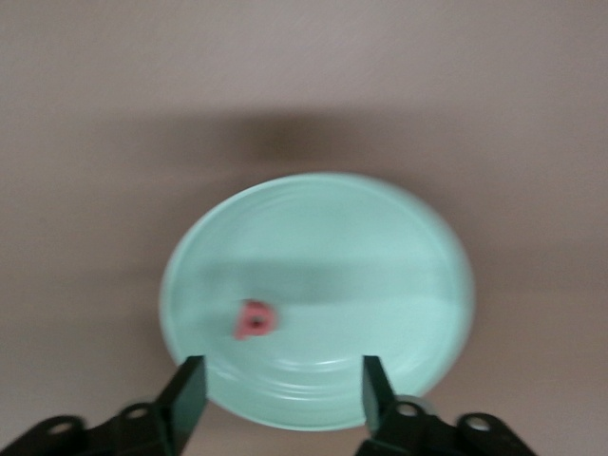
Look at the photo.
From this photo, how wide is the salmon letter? approx. 1.0 in
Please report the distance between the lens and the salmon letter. approx. 10.2 in
